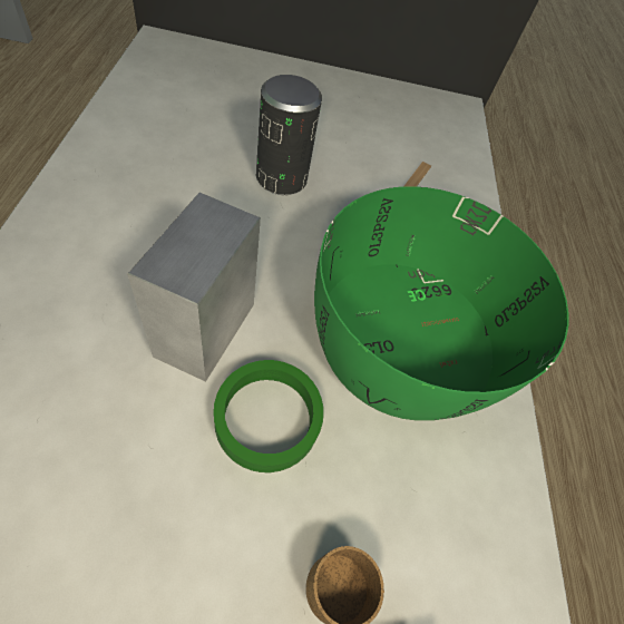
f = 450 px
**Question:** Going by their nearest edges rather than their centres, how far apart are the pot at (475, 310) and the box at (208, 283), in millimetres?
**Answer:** 53

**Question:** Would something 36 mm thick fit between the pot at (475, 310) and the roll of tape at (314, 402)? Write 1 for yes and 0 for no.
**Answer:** 0

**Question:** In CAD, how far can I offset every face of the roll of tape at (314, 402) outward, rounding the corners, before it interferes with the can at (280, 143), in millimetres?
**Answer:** 239

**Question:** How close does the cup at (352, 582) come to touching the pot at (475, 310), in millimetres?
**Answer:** 112

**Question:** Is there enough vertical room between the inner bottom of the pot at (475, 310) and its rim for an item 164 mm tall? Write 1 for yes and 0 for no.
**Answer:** 0

